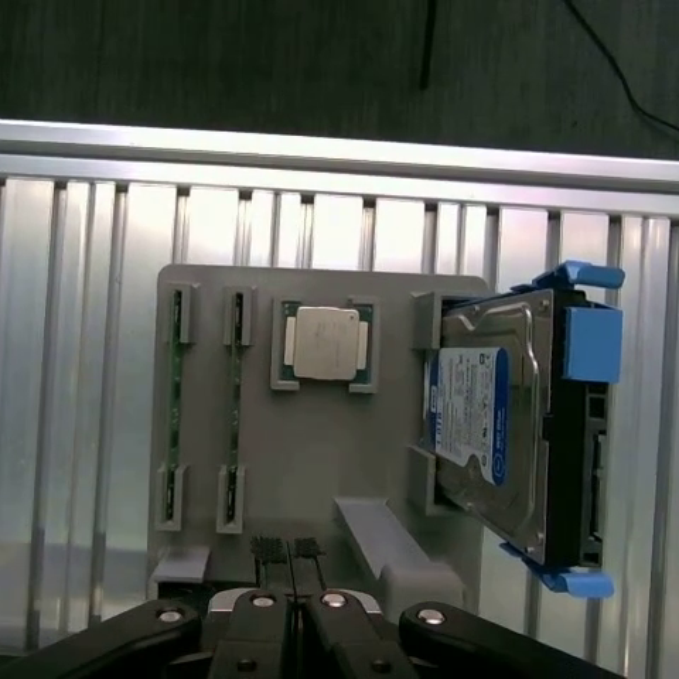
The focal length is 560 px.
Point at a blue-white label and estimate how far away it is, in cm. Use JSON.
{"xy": [468, 378], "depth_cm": 27.1}
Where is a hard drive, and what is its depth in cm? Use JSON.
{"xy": [512, 418], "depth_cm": 22.5}
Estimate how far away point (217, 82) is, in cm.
120.9
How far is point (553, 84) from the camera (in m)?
1.23
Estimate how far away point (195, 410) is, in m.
0.35
